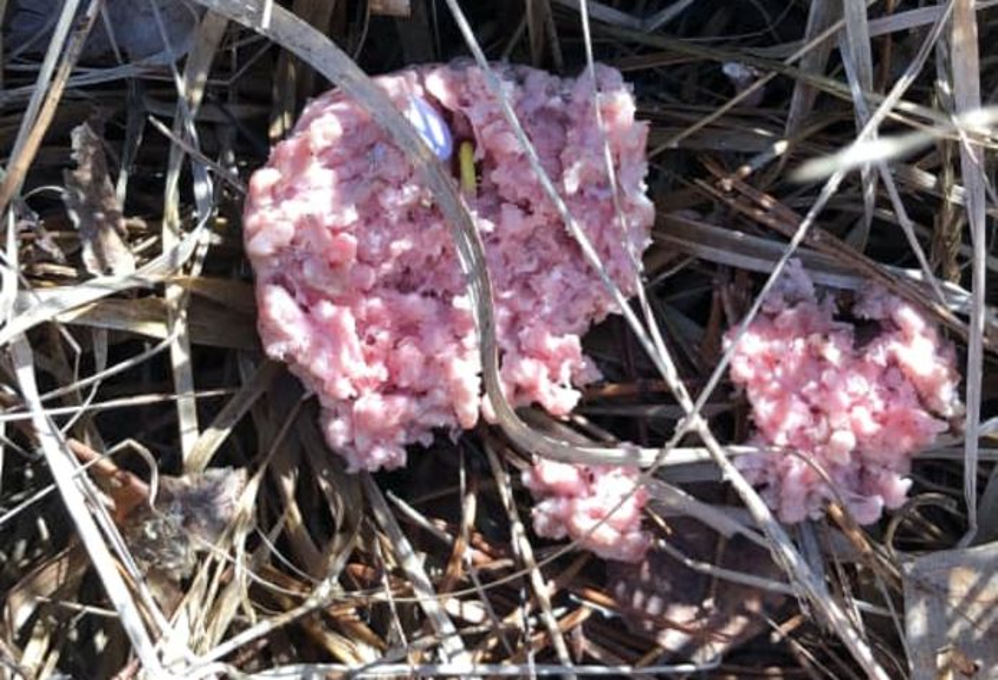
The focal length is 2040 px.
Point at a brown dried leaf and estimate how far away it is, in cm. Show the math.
Pixel: (97, 207)
Endpoints: (78, 125), (111, 273)
Span in pixels = sqrt((111 - 78)^2 + (273 - 125)^2) = 152 px
Real span ≈ 2.9 cm
Distance = focal length * real span / span in pixels = 2040 * 2.9 / 152 = 38.9 cm
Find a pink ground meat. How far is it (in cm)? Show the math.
Pixel: (406, 265)
Endpoints: (288, 363), (633, 107)
Span in pixels = sqrt((633 - 288)^2 + (363 - 107)^2) = 430 px
Real span ≈ 8.1 cm
Distance = focal length * real span / span in pixels = 2040 * 8.1 / 430 = 38.4 cm
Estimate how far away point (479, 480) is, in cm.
40.1
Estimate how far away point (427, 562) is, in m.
0.402
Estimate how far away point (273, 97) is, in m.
0.402
